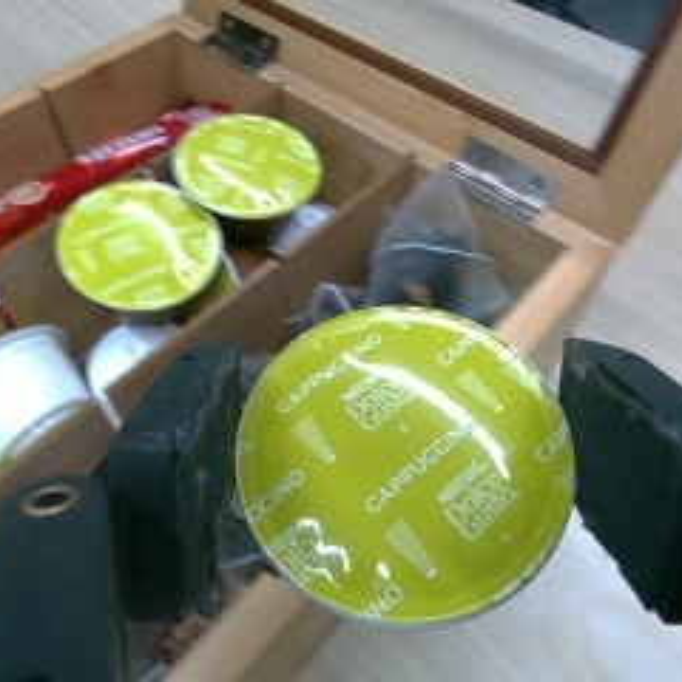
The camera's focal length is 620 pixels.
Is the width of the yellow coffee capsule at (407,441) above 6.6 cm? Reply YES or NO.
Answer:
NO
